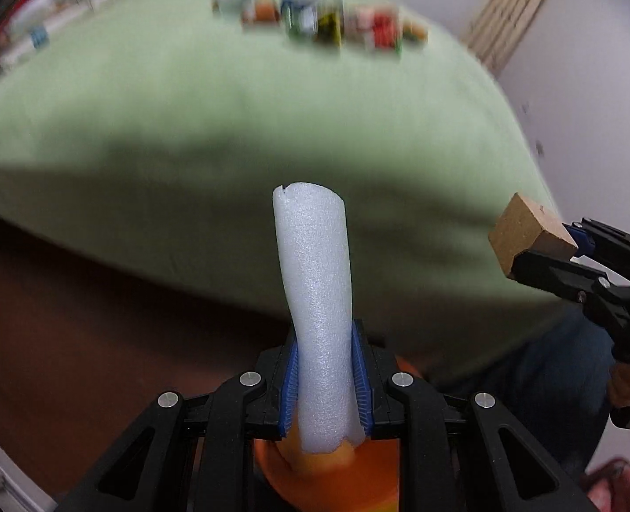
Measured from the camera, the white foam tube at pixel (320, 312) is ten centimetres away.
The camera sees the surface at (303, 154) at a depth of sixteen centimetres.
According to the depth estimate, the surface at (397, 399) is seven centimetres from the camera.
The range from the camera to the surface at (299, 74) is nineteen centimetres.
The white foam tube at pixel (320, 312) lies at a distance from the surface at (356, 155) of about eleven centimetres.
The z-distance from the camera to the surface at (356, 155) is sixteen centimetres.
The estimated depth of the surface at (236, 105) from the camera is sixteen centimetres.
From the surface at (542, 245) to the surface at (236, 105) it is twenty centimetres.
